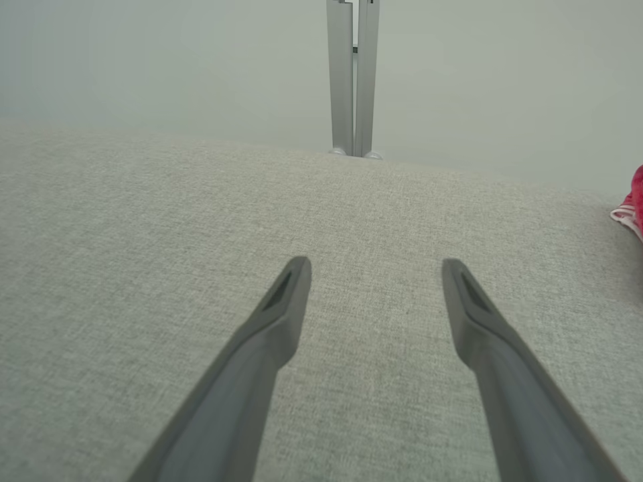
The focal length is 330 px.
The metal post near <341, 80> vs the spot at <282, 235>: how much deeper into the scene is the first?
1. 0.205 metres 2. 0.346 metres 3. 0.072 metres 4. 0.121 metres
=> 2
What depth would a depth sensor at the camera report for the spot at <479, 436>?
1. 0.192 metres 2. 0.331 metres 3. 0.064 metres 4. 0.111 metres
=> 4
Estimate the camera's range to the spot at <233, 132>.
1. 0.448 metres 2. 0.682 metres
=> 2
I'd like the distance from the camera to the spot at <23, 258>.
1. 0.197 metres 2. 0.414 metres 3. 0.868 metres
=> 1
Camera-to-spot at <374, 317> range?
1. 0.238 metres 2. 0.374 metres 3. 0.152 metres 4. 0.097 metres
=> 3
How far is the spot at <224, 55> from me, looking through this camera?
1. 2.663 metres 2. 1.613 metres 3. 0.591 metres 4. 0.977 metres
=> 3
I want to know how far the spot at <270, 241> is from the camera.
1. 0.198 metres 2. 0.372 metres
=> 1
